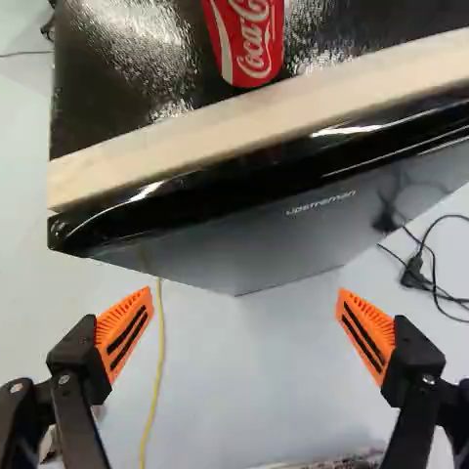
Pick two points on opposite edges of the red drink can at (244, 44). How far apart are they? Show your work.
Actual size ≈ 5.5 cm
Edge pixels: (212, 44), (282, 44)
Apparent size = 282 − 212 = 70 px
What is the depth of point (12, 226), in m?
1.18
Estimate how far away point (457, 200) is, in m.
0.94
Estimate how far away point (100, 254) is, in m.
0.22
